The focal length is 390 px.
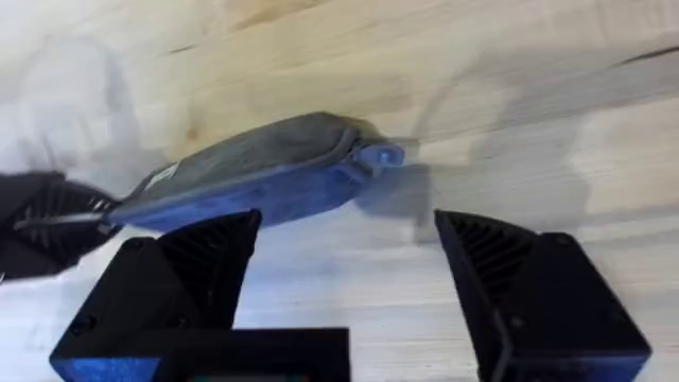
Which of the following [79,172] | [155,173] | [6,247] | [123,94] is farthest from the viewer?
[79,172]

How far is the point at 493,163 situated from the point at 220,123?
26.2cm

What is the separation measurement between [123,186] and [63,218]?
5.04 inches

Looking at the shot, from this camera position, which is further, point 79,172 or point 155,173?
point 79,172

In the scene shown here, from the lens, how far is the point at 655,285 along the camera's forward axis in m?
0.30

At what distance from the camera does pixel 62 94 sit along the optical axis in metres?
0.44

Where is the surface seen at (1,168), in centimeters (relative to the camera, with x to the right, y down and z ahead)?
(-42.7, -2.2, 48.3)

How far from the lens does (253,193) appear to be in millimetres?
297

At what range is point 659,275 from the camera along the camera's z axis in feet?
0.99

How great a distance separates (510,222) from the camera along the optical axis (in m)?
0.33

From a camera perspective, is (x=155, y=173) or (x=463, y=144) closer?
(x=463, y=144)

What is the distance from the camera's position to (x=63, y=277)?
1.590 ft

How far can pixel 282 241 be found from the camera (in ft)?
1.28

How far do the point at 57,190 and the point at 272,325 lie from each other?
0.765 feet

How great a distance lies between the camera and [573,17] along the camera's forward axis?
0.959ft

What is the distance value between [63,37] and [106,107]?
9.1 centimetres

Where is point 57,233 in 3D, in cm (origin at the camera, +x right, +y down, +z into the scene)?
(-23.1, 3.9, 31.2)

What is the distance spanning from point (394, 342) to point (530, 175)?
19.9 centimetres

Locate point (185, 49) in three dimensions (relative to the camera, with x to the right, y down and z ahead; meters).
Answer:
(-0.159, -0.136, 0.387)

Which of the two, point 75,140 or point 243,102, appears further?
point 75,140

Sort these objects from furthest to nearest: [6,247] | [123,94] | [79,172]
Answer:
1. [79,172]
2. [123,94]
3. [6,247]

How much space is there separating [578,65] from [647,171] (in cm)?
9.6

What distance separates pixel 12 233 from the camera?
0.970 ft
